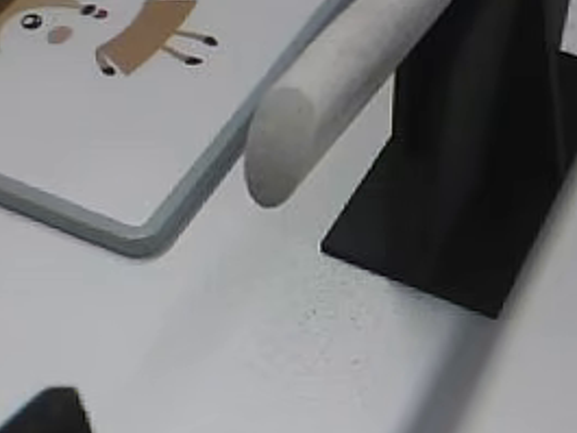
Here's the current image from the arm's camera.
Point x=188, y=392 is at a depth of 15.7 inches.
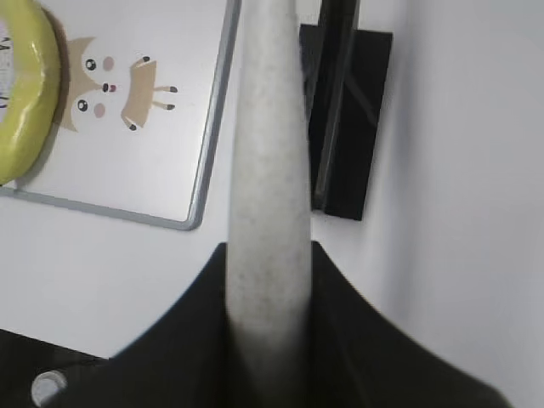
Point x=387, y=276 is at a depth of 13.4 inches.
